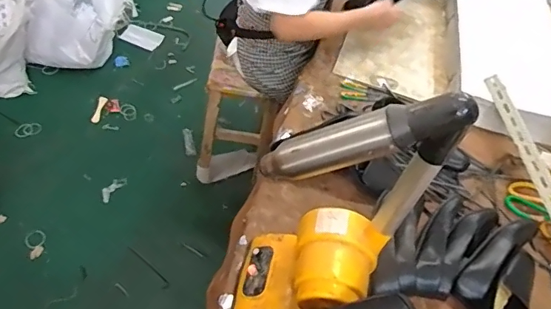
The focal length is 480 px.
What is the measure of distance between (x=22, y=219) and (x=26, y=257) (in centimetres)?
16.4

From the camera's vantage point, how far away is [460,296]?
0.94m

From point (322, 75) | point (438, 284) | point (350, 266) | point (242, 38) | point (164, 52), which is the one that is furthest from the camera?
point (164, 52)

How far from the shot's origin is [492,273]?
0.94 meters

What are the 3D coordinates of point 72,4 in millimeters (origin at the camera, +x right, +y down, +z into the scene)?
(-866, -643, 1921)

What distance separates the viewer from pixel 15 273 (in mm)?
1531

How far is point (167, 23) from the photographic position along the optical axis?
8.025 ft

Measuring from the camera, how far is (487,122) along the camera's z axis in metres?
1.21

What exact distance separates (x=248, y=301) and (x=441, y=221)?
39.3 cm

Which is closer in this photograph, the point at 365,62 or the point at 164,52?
the point at 365,62

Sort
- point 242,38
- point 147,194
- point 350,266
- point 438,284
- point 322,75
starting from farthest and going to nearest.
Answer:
1. point 147,194
2. point 242,38
3. point 322,75
4. point 438,284
5. point 350,266

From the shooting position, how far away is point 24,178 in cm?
179.4

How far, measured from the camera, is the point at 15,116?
6.257ft

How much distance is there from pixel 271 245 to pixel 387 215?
0.24 meters

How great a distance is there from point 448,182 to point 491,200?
9.0 centimetres

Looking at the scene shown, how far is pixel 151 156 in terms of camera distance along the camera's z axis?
191.7 centimetres

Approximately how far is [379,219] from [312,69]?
0.62m

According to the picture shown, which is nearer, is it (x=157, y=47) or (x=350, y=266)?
(x=350, y=266)

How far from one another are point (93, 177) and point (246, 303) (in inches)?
47.63

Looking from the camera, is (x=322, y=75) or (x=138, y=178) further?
(x=138, y=178)

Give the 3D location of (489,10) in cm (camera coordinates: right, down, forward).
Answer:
(60.1, -41.3, 144.2)

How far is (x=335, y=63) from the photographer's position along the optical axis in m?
1.30

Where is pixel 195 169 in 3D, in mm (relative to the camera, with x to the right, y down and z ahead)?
(-317, 59, 1860)
